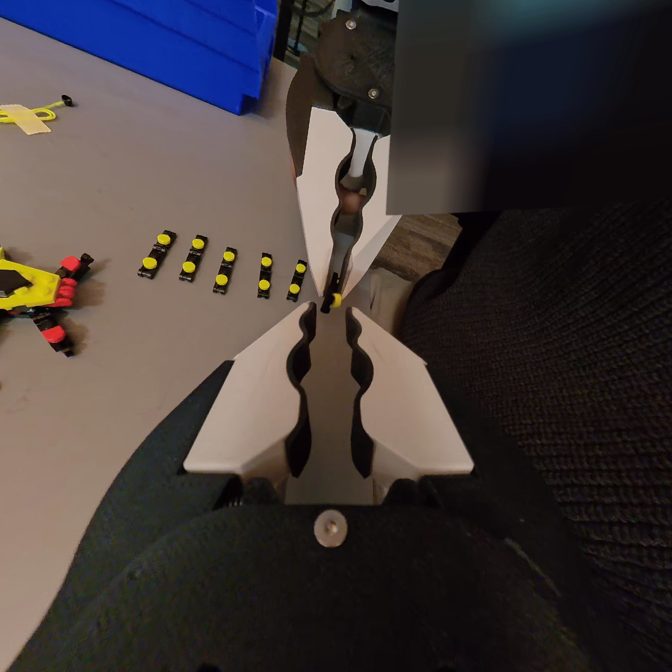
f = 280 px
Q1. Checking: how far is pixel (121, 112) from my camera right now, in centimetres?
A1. 25.9

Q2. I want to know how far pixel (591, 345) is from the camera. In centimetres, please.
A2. 14.8

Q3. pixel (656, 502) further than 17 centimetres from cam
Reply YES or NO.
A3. NO

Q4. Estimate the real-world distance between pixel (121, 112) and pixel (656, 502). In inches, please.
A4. 17.2

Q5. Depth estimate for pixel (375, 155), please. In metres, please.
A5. 0.156

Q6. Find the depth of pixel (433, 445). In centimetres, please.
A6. 6.9

